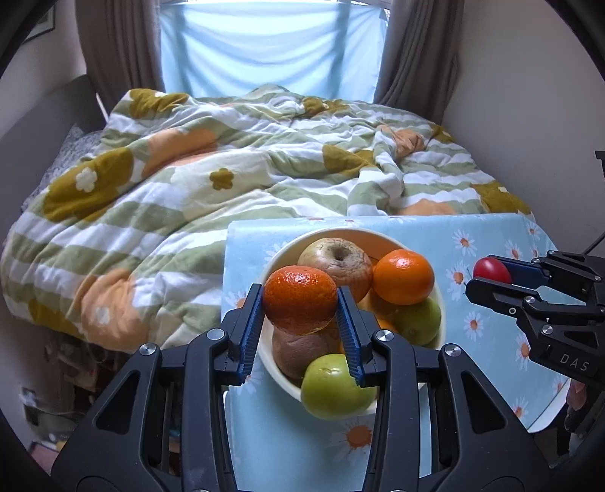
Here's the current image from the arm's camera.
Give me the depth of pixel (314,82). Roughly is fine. 122 centimeters.
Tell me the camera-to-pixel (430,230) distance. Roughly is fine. 33 centimeters.
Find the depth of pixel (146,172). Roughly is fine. 57 centimeters.
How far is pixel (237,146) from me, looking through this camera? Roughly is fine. 72 centimeters.
